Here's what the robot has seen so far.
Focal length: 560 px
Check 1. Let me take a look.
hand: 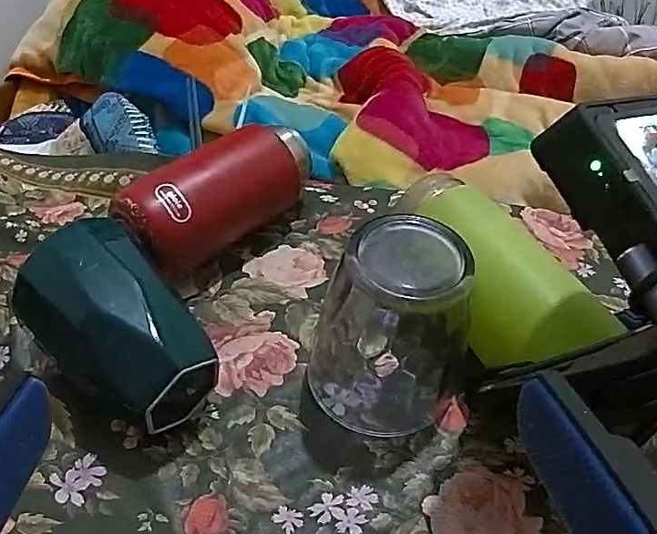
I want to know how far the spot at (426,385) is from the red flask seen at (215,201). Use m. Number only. 0.149
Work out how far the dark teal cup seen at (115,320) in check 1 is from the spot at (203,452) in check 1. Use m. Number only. 0.073
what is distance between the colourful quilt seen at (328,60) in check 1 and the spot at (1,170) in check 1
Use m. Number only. 0.466
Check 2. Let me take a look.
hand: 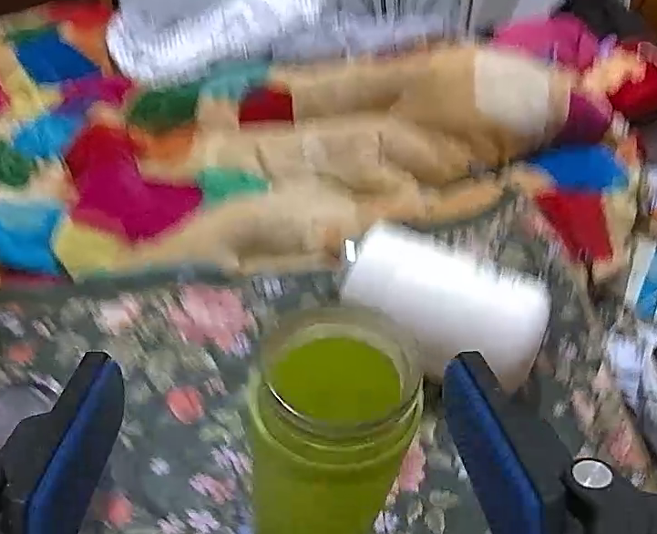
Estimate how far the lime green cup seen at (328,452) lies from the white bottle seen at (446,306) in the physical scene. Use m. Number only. 0.189
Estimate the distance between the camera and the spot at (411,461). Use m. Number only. 0.343
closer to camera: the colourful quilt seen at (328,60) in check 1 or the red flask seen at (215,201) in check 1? red flask
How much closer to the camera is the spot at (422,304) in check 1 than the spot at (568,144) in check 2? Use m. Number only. 0.574
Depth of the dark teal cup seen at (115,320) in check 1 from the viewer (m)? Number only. 0.217
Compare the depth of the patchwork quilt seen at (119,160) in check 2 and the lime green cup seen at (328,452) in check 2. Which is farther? patchwork quilt
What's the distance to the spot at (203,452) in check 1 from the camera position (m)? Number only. 0.241
